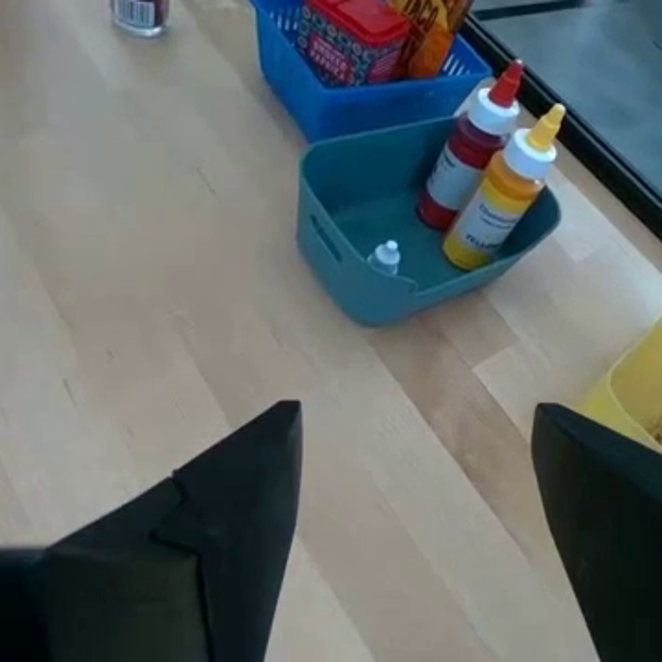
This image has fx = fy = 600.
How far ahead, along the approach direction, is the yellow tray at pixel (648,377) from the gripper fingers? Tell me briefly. I'd say 264 mm.
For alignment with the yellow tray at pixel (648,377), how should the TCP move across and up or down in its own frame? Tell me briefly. It's 174 mm to the right and 115 mm down.
